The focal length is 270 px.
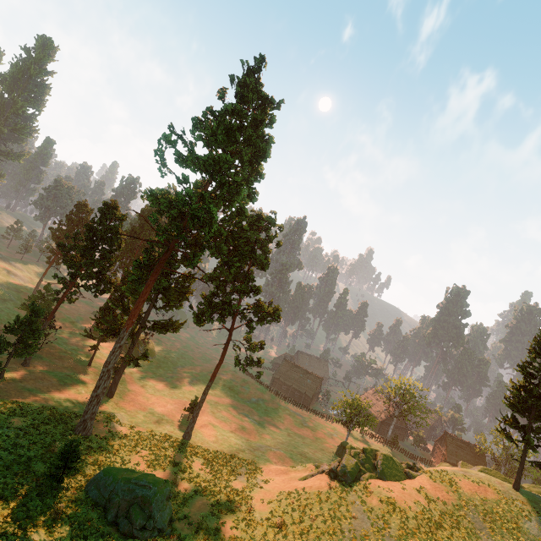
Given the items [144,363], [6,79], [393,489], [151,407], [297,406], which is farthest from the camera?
[6,79]

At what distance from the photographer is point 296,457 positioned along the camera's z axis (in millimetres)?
37812

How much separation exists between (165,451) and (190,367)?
3617 centimetres

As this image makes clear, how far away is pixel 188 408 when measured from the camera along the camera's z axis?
38719 mm

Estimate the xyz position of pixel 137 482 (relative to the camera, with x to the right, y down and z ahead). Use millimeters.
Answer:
(-9344, 14861, 18984)

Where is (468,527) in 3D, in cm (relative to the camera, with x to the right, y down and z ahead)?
(1633, 2120, 2228)

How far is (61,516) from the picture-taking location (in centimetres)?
1606

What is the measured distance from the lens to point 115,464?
23.8 meters

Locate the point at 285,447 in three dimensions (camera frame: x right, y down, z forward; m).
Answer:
(2.21, 26.47, 40.44)

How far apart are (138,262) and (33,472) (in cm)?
1918

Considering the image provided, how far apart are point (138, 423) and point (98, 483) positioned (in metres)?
15.4

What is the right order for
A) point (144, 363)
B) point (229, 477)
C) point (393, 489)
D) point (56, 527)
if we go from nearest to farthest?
point (56, 527) → point (393, 489) → point (229, 477) → point (144, 363)

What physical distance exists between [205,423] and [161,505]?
904 inches

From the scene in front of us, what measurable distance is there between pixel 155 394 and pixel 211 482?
908 inches

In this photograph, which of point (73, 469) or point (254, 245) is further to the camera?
point (254, 245)

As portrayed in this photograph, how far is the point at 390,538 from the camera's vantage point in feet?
61.9

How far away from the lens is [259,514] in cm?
2178

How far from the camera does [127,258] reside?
60.3 metres

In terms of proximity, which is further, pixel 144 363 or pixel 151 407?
pixel 144 363

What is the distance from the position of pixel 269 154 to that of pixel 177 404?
39.9 metres

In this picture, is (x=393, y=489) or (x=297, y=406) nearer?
(x=393, y=489)

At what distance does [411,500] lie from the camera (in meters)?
22.8

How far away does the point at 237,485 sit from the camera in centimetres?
2586
